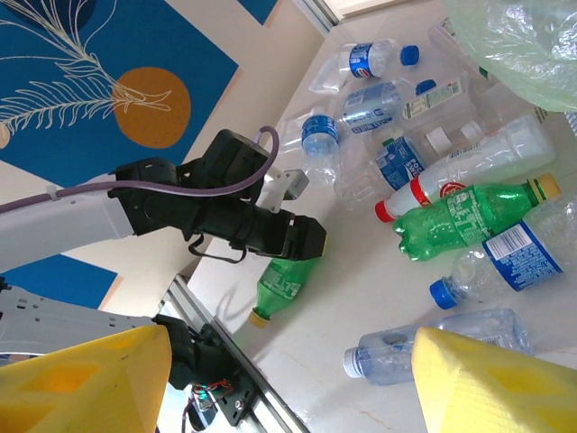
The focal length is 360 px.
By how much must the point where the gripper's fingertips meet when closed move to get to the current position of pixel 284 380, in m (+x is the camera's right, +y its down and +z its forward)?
(-0.005, 0.198, 0.405)

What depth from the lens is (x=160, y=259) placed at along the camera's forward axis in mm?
817

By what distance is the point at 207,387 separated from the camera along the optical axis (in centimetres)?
56.5

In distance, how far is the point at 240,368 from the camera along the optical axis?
56.0 centimetres

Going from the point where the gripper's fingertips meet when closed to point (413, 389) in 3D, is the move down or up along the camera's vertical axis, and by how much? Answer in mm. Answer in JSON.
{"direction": "down", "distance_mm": 151}

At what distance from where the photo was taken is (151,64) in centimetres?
70.2

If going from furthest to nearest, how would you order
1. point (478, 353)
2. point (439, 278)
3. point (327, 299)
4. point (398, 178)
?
point (327, 299) > point (398, 178) > point (439, 278) > point (478, 353)

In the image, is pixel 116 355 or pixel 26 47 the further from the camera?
pixel 26 47

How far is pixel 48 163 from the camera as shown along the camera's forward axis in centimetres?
64.9

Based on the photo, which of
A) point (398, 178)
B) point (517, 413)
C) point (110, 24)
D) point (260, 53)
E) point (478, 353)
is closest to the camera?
point (517, 413)

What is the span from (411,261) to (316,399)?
213 mm

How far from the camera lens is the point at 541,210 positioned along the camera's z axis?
323 millimetres

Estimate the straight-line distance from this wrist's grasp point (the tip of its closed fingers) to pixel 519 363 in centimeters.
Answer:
5.1

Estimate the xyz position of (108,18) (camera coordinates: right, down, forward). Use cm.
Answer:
(-32.6, -36.2, 64.2)

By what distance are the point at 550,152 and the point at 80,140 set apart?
0.731 meters

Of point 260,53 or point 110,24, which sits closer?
point 110,24

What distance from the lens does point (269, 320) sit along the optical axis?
57.0 cm

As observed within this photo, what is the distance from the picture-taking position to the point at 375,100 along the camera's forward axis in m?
0.535

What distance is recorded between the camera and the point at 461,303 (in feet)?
1.212

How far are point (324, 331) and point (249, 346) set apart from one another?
6.05 inches

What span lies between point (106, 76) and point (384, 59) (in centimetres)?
51.0

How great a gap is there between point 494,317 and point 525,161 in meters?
0.159

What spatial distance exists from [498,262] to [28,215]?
0.446m

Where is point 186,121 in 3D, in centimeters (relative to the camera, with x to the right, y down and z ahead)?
(-21.8, -20.6, 76.7)

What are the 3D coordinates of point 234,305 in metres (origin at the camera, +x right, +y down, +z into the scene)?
(-0.095, 0.163, 0.650)

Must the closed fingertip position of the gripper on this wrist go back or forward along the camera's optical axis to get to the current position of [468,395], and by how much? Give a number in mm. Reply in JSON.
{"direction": "back", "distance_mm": 27}

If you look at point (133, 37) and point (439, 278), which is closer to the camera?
point (439, 278)
